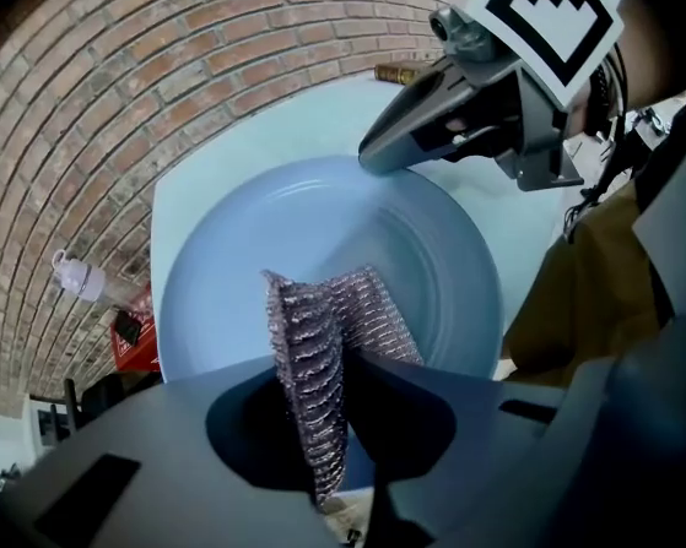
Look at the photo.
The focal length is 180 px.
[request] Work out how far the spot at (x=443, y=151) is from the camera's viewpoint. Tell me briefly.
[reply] 4.2 inches or so.
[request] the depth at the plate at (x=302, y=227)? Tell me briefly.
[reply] Around 6.6 inches.
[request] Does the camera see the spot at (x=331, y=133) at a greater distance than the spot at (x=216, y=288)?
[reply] yes
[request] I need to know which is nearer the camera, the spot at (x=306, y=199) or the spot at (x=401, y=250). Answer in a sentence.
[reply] The spot at (x=401, y=250) sits closer.
